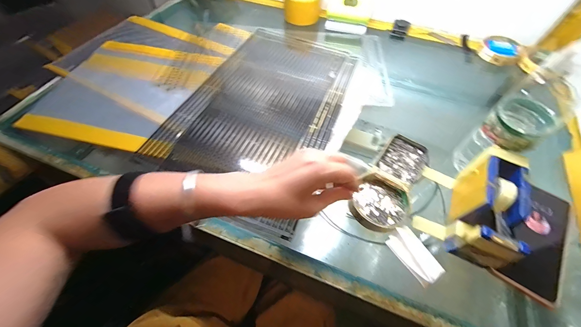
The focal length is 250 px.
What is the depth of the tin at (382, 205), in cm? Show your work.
Edge pixels: (353, 195), (405, 221)
True span ≈ 8.2 cm
Apparent span = √((405 − 353)² + (221 − 195)²) = 58 px
Depth = focal length × true span / apparent span = 250 × 8.2 / 58 = 35.3 cm
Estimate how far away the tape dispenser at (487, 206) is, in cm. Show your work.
Edge pixels: (491, 146), (490, 268)
True span ≈ 15.3 cm
Apparent span = √((491 − 490)² + (268 − 146)²) = 122 px
Depth = focal length × true span / apparent span = 250 × 15.3 / 122 = 31.4 cm
